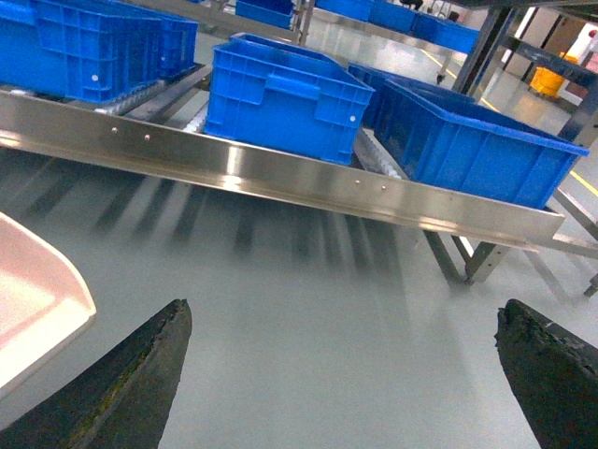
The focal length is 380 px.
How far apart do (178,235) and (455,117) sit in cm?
69.3

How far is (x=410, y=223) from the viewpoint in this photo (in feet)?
2.759

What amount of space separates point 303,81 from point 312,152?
0.459ft

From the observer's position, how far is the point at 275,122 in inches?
28.75

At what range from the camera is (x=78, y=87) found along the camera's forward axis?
27.63 inches

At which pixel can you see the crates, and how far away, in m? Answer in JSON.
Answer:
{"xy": [291, 98], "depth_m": 0.706}

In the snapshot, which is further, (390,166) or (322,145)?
(390,166)

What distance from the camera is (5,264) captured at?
0.727 feet

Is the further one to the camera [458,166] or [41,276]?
[458,166]

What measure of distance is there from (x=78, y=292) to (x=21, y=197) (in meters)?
0.892

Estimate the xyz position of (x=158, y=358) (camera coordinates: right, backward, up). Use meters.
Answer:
(-0.032, -0.081, -0.028)

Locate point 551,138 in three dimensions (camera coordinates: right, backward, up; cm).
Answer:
(56.5, -85.1, 21.3)

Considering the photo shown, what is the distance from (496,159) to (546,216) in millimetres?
202

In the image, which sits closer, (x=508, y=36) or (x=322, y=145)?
(x=322, y=145)

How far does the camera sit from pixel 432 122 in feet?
2.616

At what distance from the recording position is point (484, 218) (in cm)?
85.8

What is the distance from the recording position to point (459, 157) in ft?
2.621

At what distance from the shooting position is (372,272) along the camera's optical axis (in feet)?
3.429

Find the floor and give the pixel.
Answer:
[326,319]
